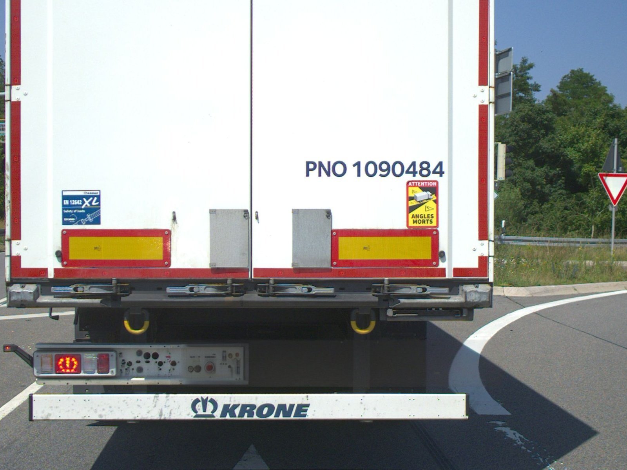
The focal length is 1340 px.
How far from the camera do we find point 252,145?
7.38m

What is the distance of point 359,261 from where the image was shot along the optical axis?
697 centimetres

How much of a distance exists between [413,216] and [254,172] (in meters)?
0.93

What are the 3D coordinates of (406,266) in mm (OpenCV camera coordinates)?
(487, 161, 7006)

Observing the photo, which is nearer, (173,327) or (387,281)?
(387,281)

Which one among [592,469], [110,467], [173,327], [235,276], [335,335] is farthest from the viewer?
[335,335]

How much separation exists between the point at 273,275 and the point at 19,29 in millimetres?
1837

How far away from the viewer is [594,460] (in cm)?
849

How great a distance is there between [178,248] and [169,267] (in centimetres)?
11

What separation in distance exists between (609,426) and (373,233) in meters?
3.44

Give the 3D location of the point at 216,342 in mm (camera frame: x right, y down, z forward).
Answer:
(-721, 794, 10022)

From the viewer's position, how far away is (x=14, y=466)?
25.5 feet

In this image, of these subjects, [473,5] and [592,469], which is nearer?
[473,5]

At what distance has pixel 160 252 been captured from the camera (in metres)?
6.93

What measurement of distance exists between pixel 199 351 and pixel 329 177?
3.10m

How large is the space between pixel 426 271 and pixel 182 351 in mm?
3007

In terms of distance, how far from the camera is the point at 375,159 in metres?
7.43

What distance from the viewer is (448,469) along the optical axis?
7709 mm

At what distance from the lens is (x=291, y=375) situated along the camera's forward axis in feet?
23.9

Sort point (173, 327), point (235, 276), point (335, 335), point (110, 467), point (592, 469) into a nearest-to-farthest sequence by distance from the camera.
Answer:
point (235, 276)
point (110, 467)
point (592, 469)
point (173, 327)
point (335, 335)

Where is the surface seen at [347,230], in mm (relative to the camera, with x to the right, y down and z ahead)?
(187, -27, 7329)

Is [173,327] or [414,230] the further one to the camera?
[173,327]

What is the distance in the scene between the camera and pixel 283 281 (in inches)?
274
